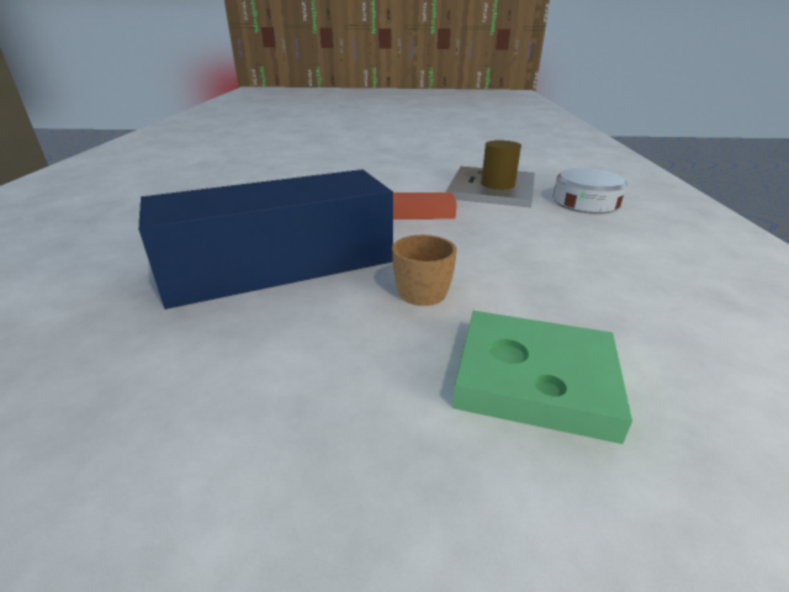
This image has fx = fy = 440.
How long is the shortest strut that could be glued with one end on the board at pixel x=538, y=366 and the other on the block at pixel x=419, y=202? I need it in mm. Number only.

225

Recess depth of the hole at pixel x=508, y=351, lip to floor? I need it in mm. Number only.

5

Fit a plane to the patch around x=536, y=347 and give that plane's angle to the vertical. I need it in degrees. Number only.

90

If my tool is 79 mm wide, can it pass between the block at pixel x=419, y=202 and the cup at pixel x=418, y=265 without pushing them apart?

Yep.

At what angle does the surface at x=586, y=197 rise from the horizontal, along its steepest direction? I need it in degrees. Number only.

90

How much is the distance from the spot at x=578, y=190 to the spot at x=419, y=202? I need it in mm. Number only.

197

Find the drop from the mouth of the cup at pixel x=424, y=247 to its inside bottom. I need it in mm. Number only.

38

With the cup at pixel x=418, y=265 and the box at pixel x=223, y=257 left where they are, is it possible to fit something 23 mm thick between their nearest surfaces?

Yep.

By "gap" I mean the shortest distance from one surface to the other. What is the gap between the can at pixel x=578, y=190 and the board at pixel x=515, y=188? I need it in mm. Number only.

26

